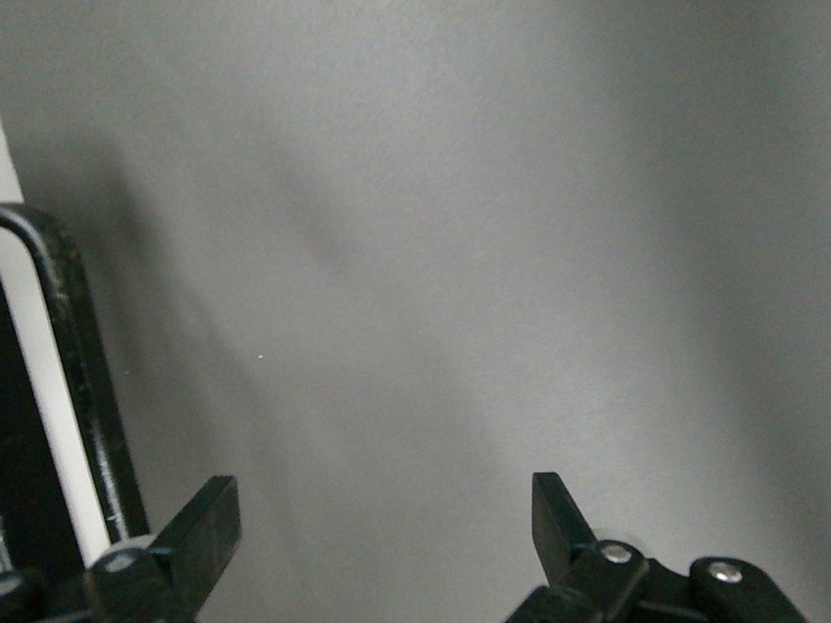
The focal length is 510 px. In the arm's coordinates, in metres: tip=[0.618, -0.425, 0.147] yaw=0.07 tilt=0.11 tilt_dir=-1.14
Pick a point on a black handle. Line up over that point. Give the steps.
Black handle: at (82, 377)
Where the gripper would land: (393, 369)
Offset right in the picture ~ -0.095 m
Offset up in the picture ~ 0.046 m
Picture right, in the arm's axes = (cos(yaw), sin(yaw)) = (cos(0.07), sin(0.07)) = (0.998, 0.070)
Picture up, in the arm's axes = (-sin(yaw), cos(yaw)) = (-0.070, 0.998)
Move = offset right * picture right + offset up * picture up = -0.095 * (0.998, 0.070) + 0.046 * (-0.070, 0.998) = (-0.098, 0.039) m
Target = tip + move = (0.618, -0.425) + (-0.098, 0.039) = (0.520, -0.386) m
Distance to move = sqrt((-0.098)**2 + 0.039**2) = 0.105 m
Lined up before the move (within 0.02 m)? 0.105 >= 0.02, so no
